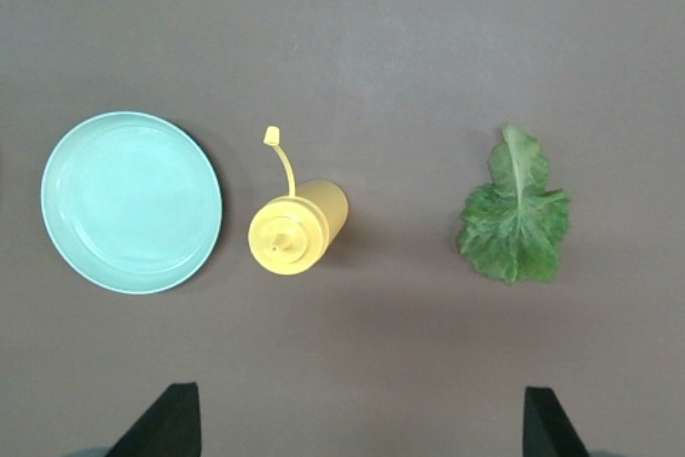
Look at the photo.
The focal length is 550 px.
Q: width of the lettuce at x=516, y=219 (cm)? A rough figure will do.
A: Just about 11 centimeters.
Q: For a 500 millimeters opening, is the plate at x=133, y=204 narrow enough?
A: yes
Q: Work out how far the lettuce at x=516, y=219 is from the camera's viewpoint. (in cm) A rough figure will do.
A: I'd say 58 centimeters.
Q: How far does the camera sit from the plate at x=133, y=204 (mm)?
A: 606 millimeters or so.
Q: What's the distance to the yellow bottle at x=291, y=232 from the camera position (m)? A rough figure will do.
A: The depth is 0.43 meters.
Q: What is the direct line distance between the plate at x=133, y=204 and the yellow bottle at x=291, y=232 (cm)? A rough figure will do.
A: 28 centimeters or so.
